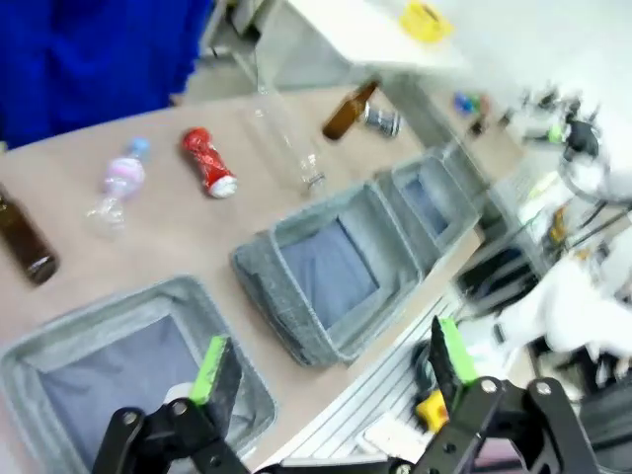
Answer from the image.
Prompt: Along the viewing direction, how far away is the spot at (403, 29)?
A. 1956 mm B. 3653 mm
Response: A

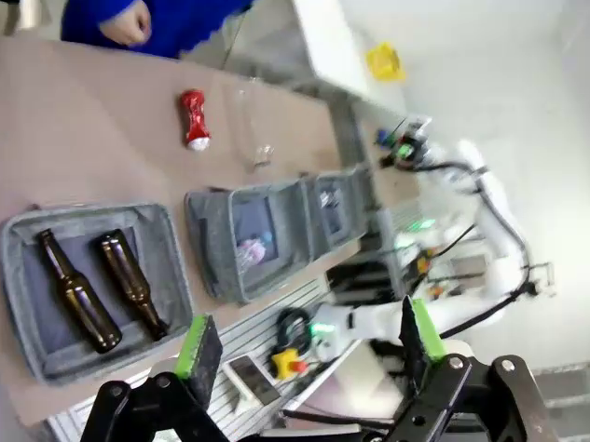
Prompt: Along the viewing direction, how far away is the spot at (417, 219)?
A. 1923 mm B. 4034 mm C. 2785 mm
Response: C

